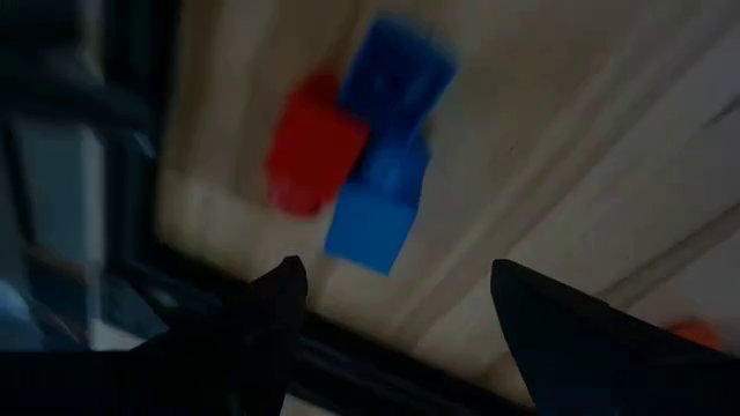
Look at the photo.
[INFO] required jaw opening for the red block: 31 millimeters
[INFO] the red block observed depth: 134 millimeters
